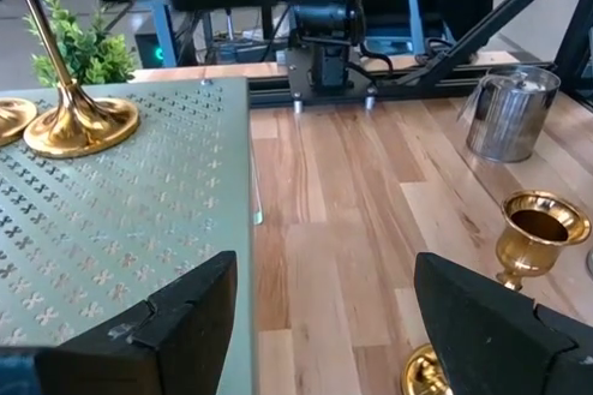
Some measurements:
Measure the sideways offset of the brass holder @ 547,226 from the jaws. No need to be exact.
The lateral move that lines the hand up with the brass holder @ 547,226 is 10cm right.
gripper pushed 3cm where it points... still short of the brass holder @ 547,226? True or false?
True
